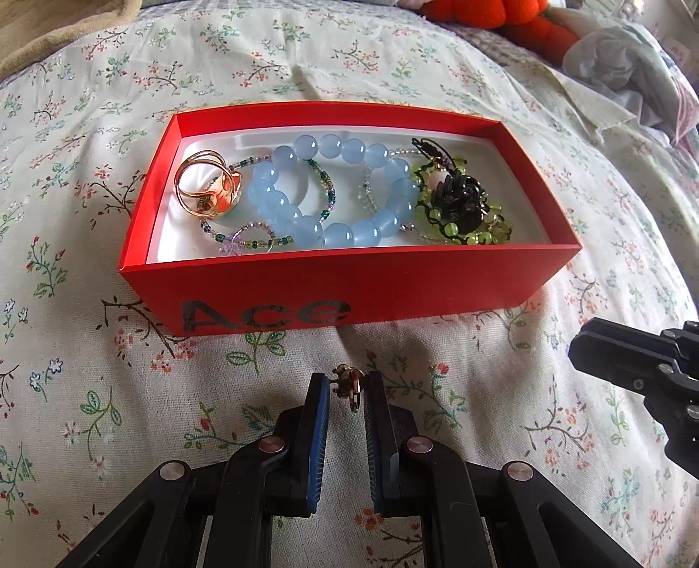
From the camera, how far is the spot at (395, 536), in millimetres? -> 102 mm
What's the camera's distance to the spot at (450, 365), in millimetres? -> 135 mm
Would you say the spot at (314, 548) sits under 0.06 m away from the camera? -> No
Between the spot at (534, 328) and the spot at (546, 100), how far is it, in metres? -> 0.437 m
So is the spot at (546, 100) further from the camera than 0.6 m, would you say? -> No
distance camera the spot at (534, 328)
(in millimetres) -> 155 mm
